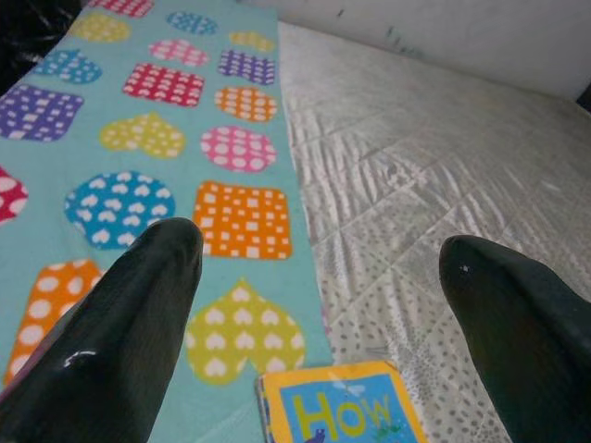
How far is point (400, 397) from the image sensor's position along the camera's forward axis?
40.4cm

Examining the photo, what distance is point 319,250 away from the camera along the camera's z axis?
0.531 metres

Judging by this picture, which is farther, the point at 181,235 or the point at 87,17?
the point at 87,17

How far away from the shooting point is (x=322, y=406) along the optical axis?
14.58 inches

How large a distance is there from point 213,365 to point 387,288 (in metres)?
0.256

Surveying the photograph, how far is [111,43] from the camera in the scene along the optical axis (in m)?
0.772

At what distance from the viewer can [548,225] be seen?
76.0cm

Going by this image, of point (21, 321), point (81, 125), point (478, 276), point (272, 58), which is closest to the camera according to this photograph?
point (478, 276)

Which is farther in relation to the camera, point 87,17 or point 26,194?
point 87,17

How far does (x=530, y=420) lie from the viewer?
0.067 metres

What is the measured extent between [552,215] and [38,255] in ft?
2.980

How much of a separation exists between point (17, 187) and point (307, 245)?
369 millimetres

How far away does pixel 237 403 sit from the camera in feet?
1.166

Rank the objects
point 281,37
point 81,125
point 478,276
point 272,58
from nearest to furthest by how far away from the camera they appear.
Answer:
point 478,276
point 81,125
point 272,58
point 281,37

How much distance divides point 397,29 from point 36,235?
125.4cm

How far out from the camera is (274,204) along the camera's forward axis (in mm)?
566

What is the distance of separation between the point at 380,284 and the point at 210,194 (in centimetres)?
27.0

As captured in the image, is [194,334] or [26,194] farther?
[26,194]

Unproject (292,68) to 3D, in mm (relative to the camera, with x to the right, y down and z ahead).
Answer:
(-8, -383, 949)

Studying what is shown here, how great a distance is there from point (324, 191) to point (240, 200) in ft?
0.491

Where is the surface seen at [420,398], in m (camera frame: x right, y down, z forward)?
(0.138, 0.196, 0.416)

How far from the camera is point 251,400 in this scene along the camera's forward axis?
0.360 m

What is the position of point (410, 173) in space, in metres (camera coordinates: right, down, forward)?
(0.230, -0.096, 0.751)
